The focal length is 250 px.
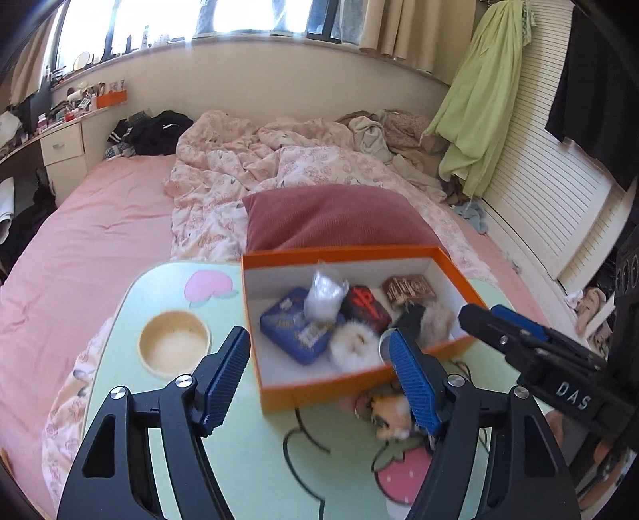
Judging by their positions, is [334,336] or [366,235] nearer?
[334,336]

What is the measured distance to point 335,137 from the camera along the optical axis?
39.66 inches

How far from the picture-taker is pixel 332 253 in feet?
0.795

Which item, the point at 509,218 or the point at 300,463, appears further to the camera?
the point at 509,218

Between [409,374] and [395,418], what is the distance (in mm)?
111

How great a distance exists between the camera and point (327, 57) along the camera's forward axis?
87.9cm

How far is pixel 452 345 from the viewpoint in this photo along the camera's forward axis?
0.186 meters

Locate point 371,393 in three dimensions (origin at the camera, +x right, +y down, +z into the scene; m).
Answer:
(0.049, 0.113, 0.201)

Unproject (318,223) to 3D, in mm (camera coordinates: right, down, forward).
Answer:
(1, -65, 351)

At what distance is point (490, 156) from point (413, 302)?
3.018 ft

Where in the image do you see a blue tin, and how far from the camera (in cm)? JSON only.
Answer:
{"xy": [296, 328], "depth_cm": 21.8}

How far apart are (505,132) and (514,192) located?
26.3 centimetres

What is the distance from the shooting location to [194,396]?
6.5 centimetres

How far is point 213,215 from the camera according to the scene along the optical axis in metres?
0.487

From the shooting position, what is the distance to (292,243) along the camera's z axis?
33.3cm

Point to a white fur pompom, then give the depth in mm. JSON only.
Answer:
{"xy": [354, 346], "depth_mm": 219}

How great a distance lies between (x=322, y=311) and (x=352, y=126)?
1.111m

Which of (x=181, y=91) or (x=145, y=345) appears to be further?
(x=181, y=91)

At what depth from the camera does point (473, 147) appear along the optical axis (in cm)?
75.5

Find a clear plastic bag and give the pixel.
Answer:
[326,292]
